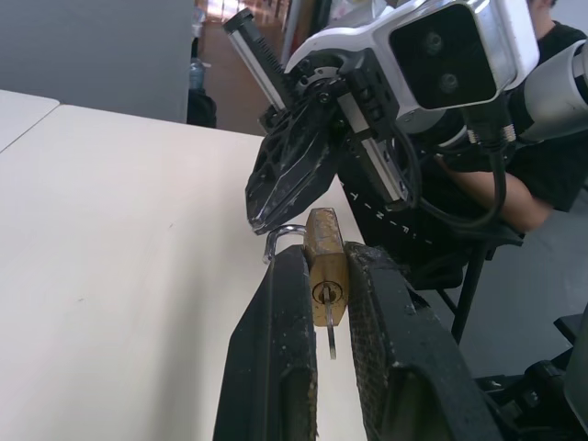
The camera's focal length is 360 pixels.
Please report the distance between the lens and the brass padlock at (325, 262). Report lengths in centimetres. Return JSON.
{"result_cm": 9.3}

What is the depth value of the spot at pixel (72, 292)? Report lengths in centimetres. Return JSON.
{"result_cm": 24.8}

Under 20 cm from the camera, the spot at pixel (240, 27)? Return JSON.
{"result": true}

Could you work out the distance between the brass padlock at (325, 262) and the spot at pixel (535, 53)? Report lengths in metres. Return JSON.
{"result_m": 0.121}

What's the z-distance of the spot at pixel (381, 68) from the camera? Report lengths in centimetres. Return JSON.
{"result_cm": 14.9}

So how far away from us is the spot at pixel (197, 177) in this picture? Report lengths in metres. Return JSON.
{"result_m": 0.415}

